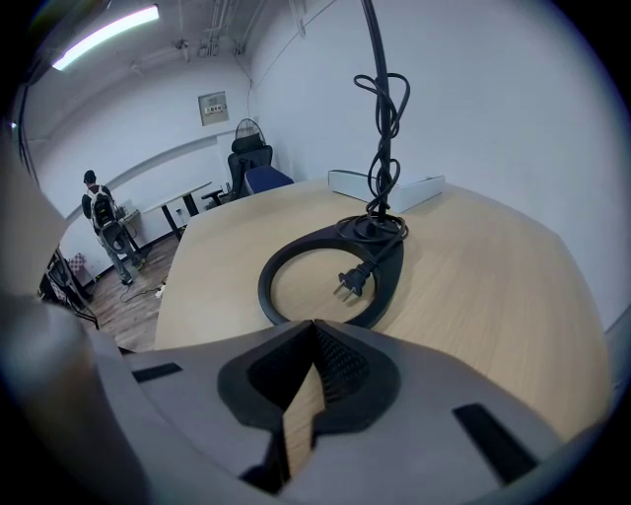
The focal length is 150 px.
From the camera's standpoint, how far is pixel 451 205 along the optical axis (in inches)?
12.30

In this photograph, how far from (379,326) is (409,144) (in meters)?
0.900

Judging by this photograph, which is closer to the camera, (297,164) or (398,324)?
(398,324)

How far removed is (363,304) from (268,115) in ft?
8.385

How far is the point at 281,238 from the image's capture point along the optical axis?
0.250 m

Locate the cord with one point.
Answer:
[384,108]

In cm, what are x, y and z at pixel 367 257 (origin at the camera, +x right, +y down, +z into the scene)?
(6.0, 1.0, 17.1)

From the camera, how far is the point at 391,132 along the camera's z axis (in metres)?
0.131

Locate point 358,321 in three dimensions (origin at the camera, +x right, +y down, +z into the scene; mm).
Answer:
(33, 57, 110)

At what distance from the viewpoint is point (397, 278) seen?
0.136 metres

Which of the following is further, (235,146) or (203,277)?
(235,146)

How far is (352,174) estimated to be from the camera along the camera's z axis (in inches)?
13.75

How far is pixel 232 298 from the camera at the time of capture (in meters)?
0.156

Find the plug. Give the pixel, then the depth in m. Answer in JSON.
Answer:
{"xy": [354, 285], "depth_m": 0.137}

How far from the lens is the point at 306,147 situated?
133.6 cm

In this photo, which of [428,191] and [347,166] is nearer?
[428,191]

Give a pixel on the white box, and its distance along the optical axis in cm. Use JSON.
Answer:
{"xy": [415, 185], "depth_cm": 27.3}

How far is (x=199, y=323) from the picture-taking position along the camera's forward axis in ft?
0.424

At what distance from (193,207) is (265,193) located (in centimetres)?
173.7

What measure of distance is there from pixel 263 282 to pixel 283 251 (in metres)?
0.050
